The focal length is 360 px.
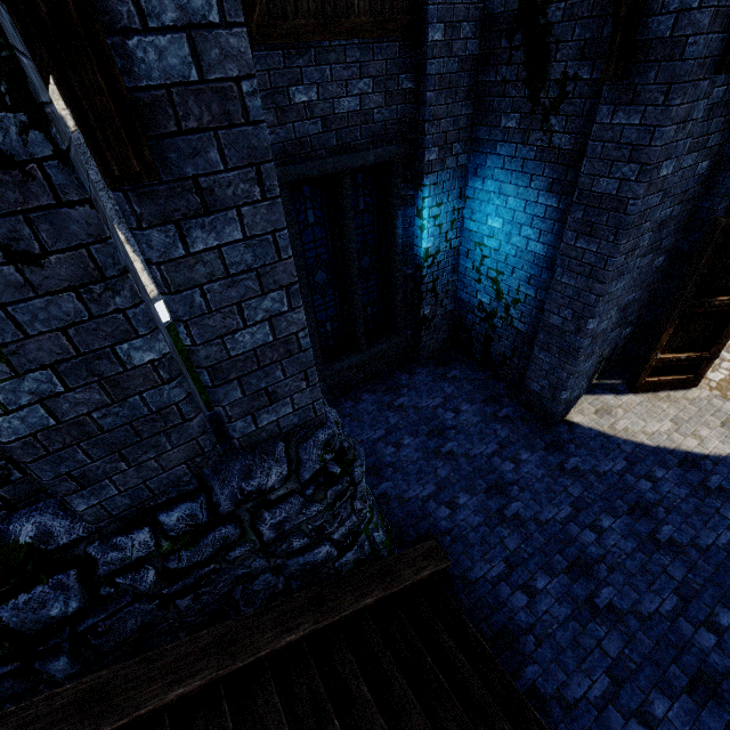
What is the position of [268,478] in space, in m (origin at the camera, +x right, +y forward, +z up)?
(-0.82, 3.09, -0.96)

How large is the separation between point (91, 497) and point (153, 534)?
0.55 metres

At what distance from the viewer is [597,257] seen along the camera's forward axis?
5078mm

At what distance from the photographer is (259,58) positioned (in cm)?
439

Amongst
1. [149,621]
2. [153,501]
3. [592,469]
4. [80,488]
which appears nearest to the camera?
[80,488]

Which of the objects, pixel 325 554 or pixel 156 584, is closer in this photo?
pixel 156 584

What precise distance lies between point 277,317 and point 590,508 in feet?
19.2

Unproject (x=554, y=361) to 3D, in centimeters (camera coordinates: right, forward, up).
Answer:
(331, 636, 7)

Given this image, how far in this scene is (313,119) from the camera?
5.05 m

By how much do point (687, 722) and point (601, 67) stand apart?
24.5 feet

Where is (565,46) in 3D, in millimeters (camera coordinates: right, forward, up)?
(2564, 4676, 4084)

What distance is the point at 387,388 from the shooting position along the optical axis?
820cm

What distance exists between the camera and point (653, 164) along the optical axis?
4.19 metres

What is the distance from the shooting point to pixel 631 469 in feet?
20.4

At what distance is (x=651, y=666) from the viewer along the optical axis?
167 inches

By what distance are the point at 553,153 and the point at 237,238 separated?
5256 millimetres

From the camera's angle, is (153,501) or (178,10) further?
(153,501)

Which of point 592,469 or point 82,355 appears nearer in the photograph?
point 82,355

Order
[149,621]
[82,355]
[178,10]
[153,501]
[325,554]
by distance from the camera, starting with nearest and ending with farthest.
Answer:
1. [178,10]
2. [82,355]
3. [153,501]
4. [149,621]
5. [325,554]

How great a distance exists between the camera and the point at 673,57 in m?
3.69

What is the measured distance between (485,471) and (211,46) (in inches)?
253

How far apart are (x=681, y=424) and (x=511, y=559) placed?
4481mm

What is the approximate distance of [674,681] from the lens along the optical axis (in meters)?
4.14
